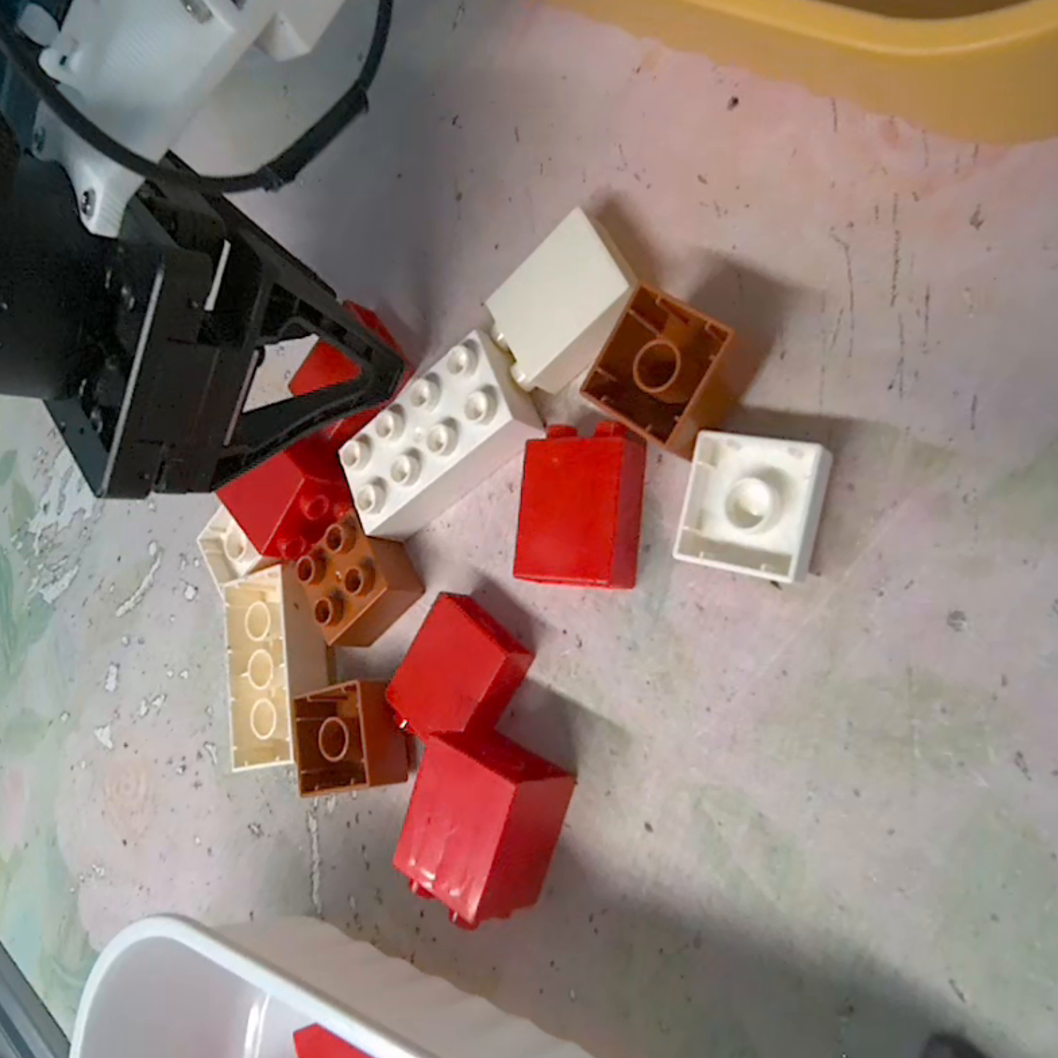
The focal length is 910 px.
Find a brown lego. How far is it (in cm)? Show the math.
Position in the image: (655, 383)
Opposite edges: (608, 339), (728, 404)
Size in the image = sqrt((728 - 608)^2 + (404 - 339)^2) = 136 px
Real size ≈ 3.6 cm
Distance from the camera = focal length * real size / size in the image = 910 * 3.6 / 136 = 24.1 cm
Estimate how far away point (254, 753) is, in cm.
32.1
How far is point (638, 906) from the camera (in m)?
0.248
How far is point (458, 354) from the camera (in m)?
0.283
